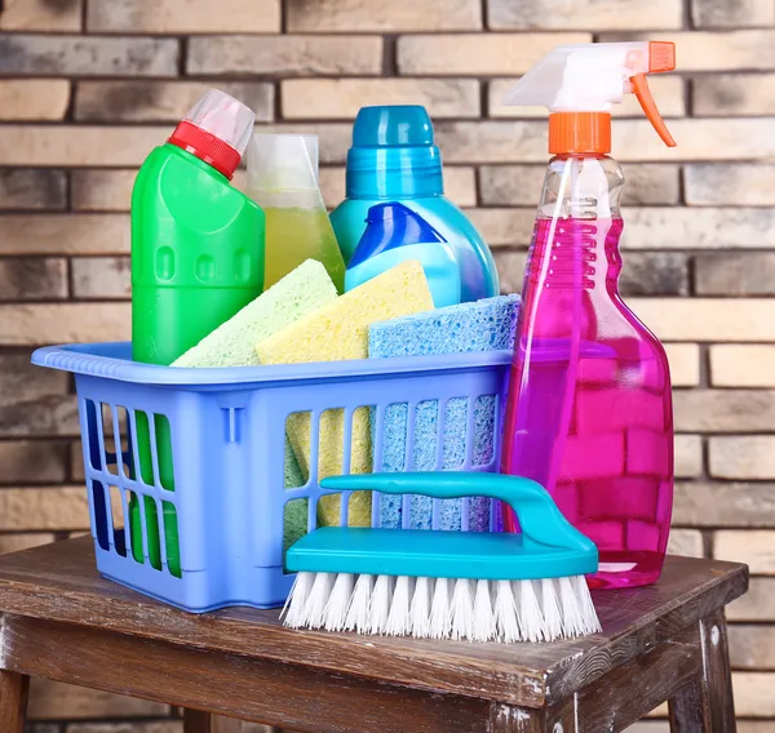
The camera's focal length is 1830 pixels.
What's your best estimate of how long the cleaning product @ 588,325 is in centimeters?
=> About 28.5 cm
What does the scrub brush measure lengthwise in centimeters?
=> About 15.1 cm
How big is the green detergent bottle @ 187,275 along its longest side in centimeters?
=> About 25.5 cm
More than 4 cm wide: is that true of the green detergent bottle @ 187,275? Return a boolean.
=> True
